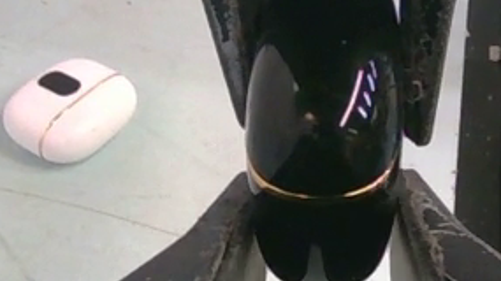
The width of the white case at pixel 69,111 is 2.0 in.
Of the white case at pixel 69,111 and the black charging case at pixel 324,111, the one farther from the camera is the white case.
